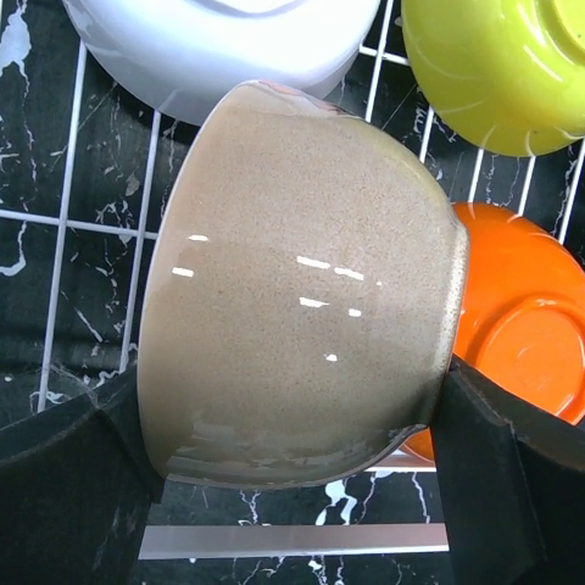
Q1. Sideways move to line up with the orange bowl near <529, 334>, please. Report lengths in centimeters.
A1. Right: 8cm

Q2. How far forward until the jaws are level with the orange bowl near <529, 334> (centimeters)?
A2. About 3cm

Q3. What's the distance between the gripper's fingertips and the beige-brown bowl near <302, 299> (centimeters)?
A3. About 5cm

